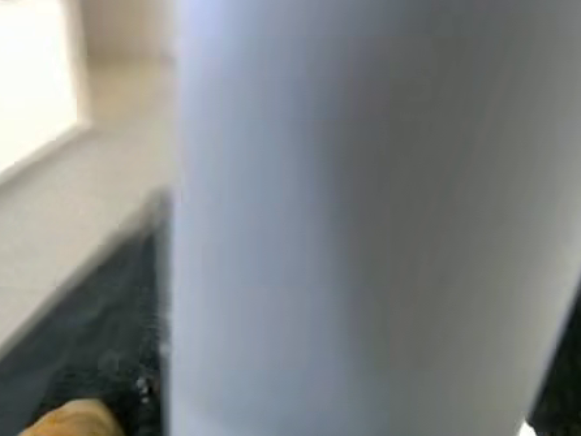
Q1. Estimate the camera's range to the leg located at (x=412, y=184). (in centimetres) Answer in a sentence.
A1. The depth of the leg located at (x=412, y=184) is 5.2 cm.

Q2. please estimate depth for the spot at pixel (x=325, y=363)
(in centimetres) Answer in a sentence.
A2. The range from the camera to the spot at pixel (x=325, y=363) is 6.0 cm.

Q3. Please tell me the depth of the spot at pixel (x=576, y=37) as seen from the camera. (in centimetres) Answer in a sentence.
A3. The camera is separated from the spot at pixel (x=576, y=37) by 4.6 cm.

Q4. what is distance between the spot at pixel (x=226, y=117) and the leg located at (x=412, y=184)
(in centimetres) Answer in a sentence.
A4. A straight line from the spot at pixel (x=226, y=117) to the leg located at (x=412, y=184) would be 2.0 cm long.

Q5. Is it more than 9 cm from the camera to the spot at pixel (x=113, y=313)?
A5. no

